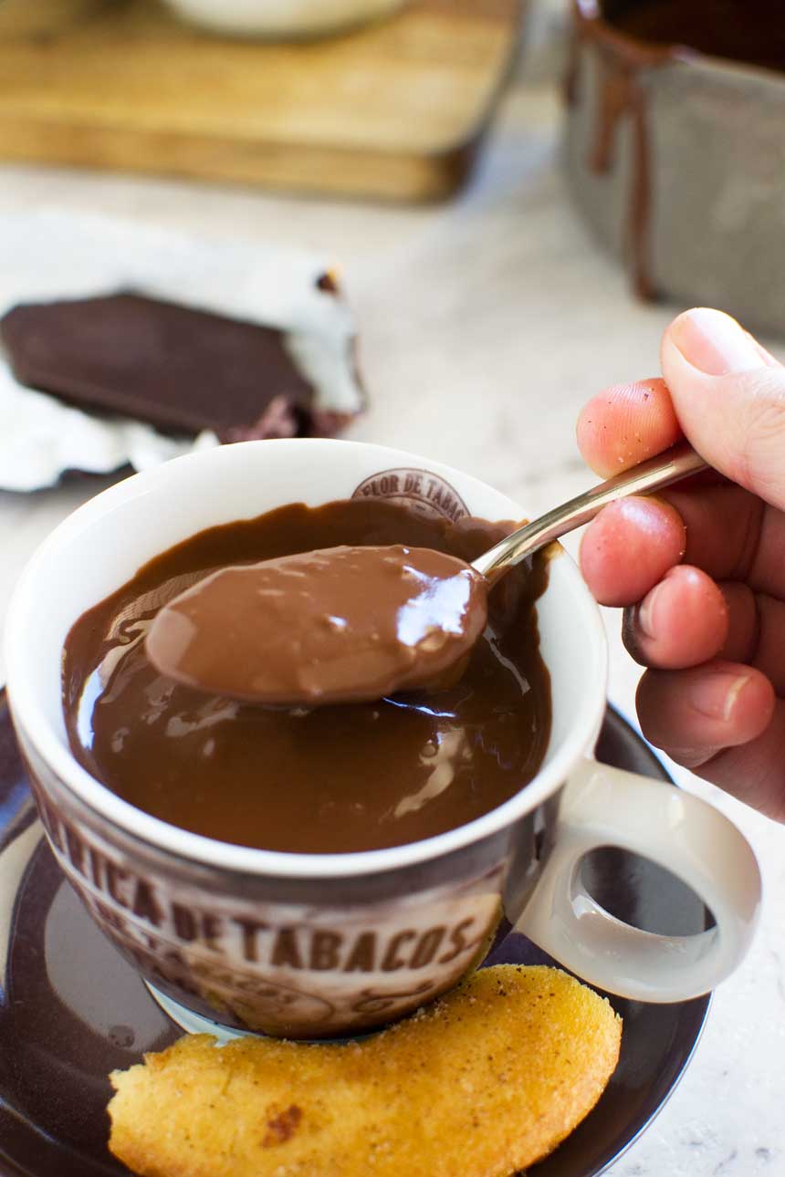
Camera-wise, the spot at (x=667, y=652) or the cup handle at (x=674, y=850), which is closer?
The cup handle at (x=674, y=850).
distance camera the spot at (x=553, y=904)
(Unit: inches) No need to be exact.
Approx. 10 inches.
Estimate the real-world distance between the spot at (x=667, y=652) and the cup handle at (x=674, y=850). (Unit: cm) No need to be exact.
Approx. 6 centimeters.
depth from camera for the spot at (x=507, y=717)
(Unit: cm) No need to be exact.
Approx. 27 centimeters.
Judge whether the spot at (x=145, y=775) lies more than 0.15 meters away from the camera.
Yes.
